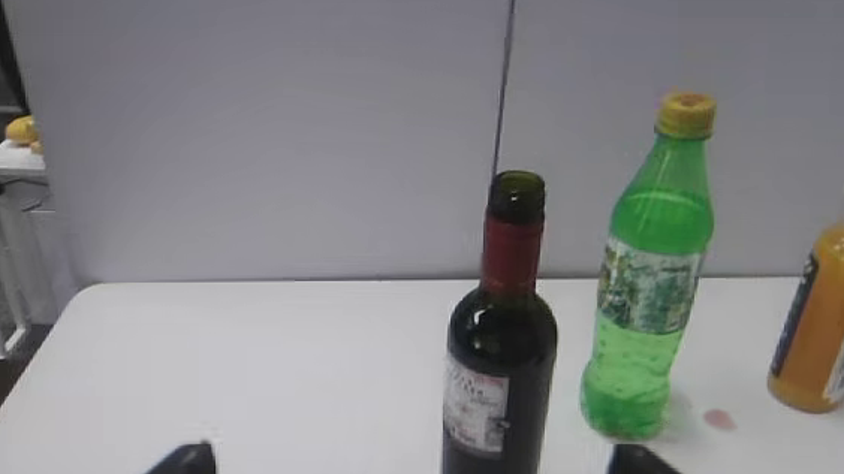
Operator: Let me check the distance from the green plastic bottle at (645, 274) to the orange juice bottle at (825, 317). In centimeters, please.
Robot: about 17.0 centimeters
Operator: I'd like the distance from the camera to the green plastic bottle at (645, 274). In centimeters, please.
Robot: about 45.4 centimeters
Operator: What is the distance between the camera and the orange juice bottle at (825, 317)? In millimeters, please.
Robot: about 527 millimeters
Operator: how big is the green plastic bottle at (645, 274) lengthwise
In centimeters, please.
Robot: about 24.0 centimeters
